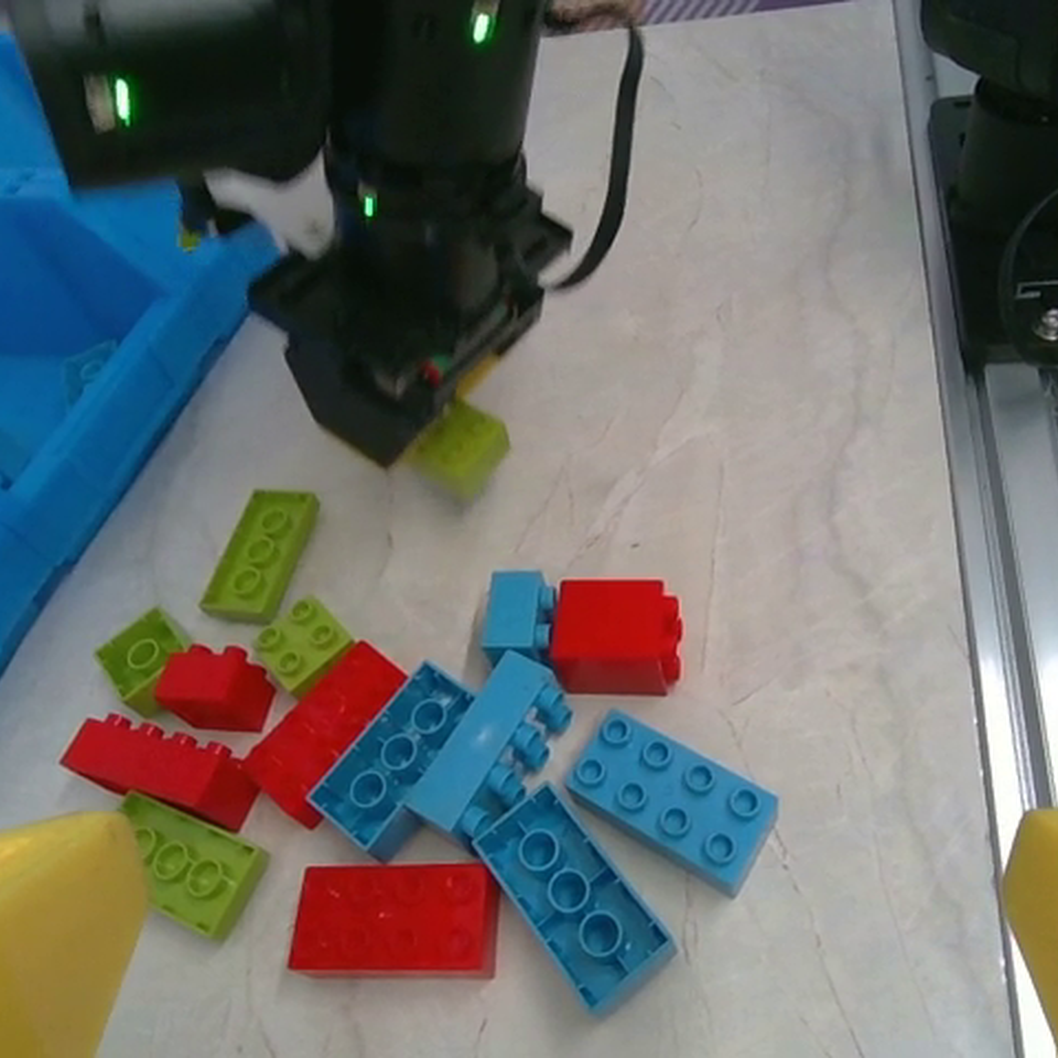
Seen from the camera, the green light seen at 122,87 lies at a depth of 7.1 inches.
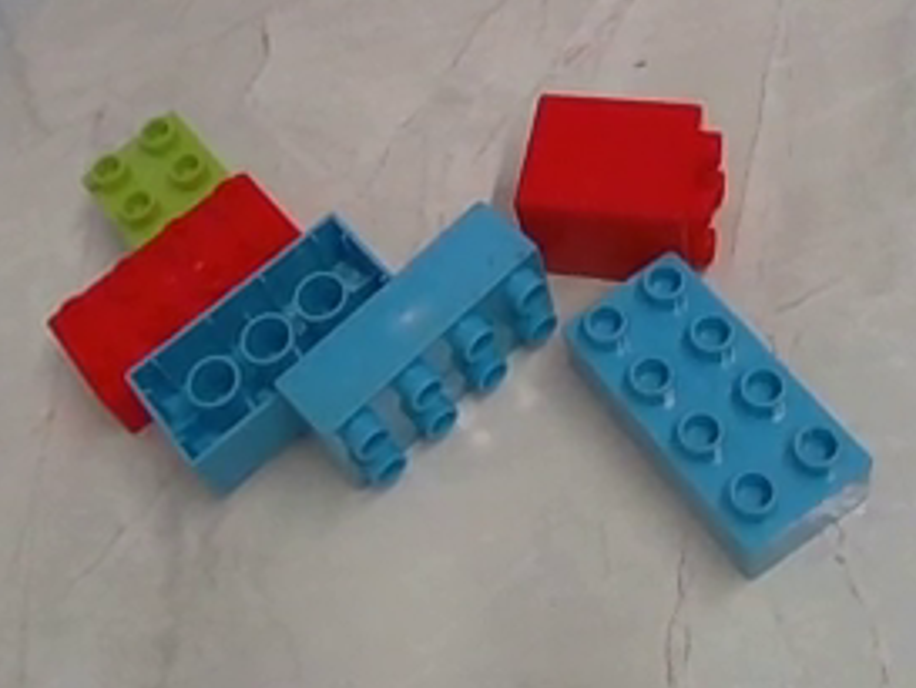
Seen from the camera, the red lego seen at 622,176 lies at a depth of 11.7 inches.
